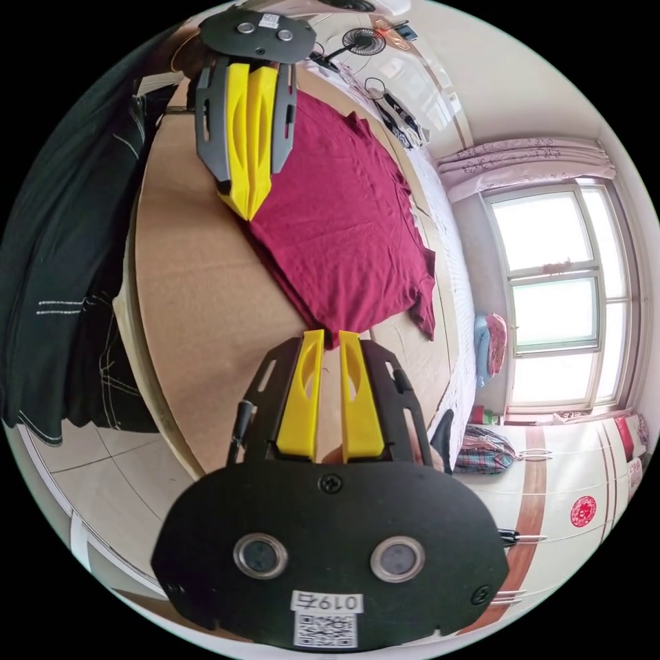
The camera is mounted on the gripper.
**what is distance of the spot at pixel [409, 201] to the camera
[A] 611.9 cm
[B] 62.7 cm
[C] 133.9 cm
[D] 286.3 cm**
[B]

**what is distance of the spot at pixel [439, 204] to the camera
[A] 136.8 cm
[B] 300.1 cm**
[A]

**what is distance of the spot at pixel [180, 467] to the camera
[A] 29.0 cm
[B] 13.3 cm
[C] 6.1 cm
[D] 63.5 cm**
[B]

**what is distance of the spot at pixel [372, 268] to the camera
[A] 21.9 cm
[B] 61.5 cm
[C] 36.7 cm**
[C]

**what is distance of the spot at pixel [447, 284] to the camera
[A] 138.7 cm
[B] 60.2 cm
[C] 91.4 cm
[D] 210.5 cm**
[C]

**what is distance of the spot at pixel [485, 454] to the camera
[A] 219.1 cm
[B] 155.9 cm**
[B]

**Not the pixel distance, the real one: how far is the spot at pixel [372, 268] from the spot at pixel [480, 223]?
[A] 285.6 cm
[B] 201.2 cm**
[A]

